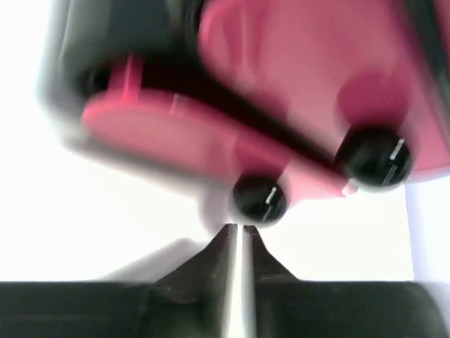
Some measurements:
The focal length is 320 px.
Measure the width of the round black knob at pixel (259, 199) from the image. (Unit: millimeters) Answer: Roughly 27 millimeters
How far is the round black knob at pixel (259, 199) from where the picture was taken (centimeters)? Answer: Roughly 15.7 centimeters
